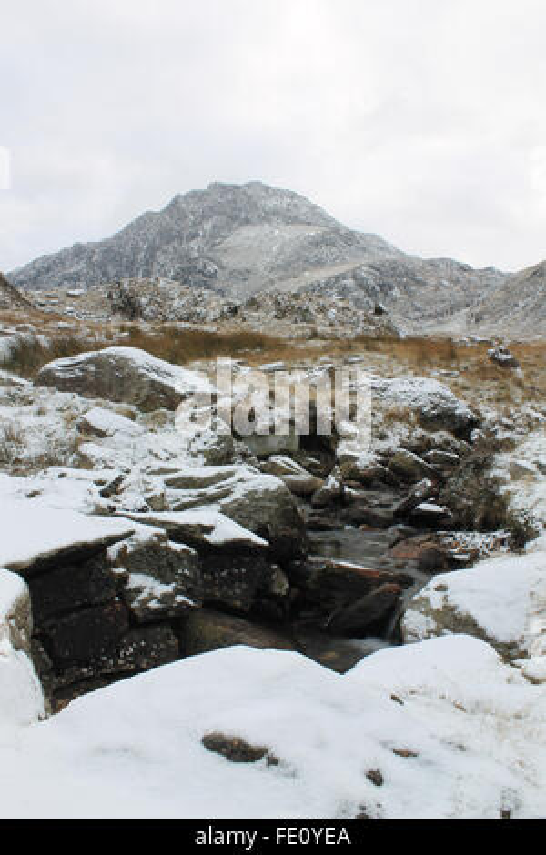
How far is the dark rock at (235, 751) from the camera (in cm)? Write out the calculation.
Opposite edges: (201, 742), (279, 759)
Real size ≈ 33.3 cm
Size in pixels = √((279 − 201)² + (759 − 742)²) = 80 px
Focal length ≈ 530 px
Depth = focal length × real size / size in pixels = 530 × 33.3 / 80 = 220.6 cm
